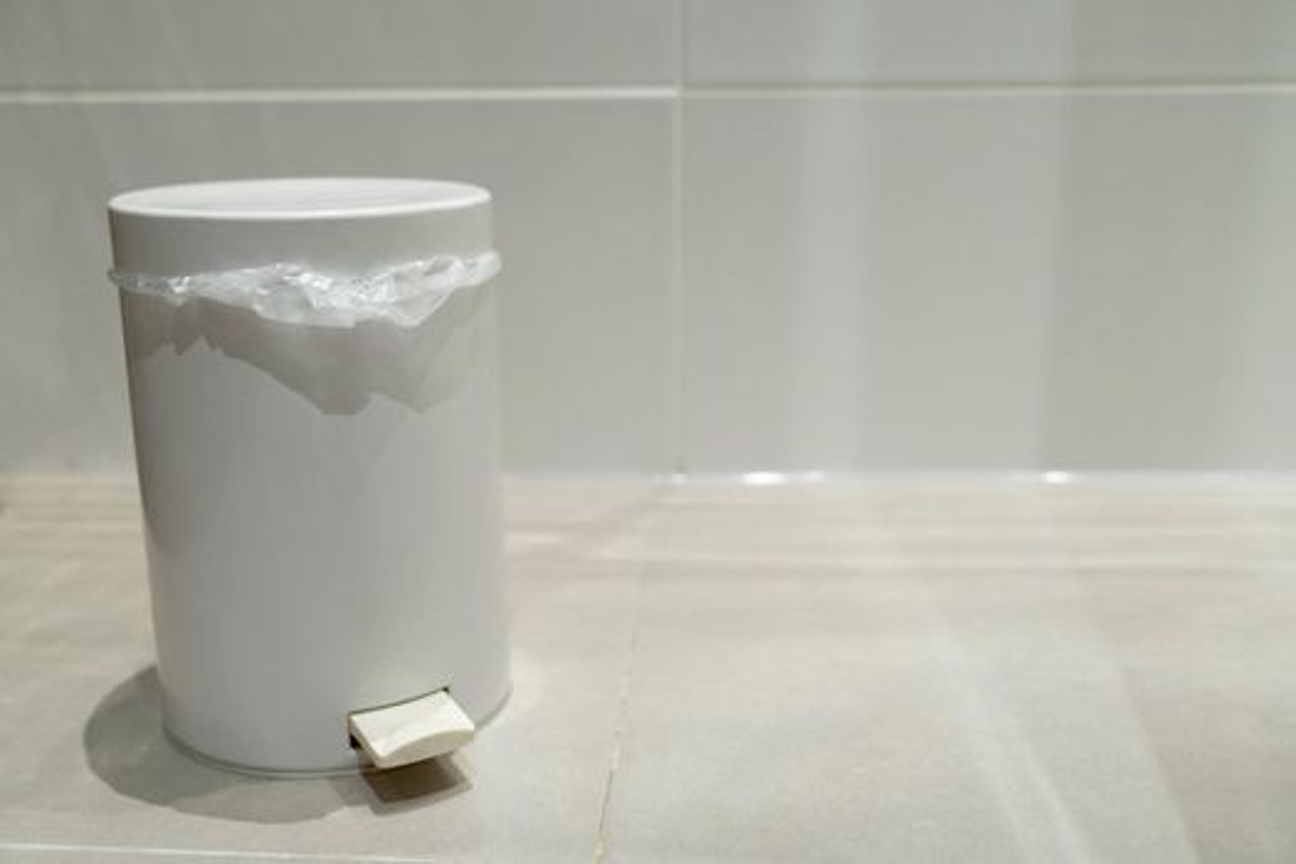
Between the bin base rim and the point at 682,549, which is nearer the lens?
the bin base rim
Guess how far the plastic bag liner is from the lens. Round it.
approximately 86 centimetres
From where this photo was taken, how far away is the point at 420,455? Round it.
approximately 90 centimetres
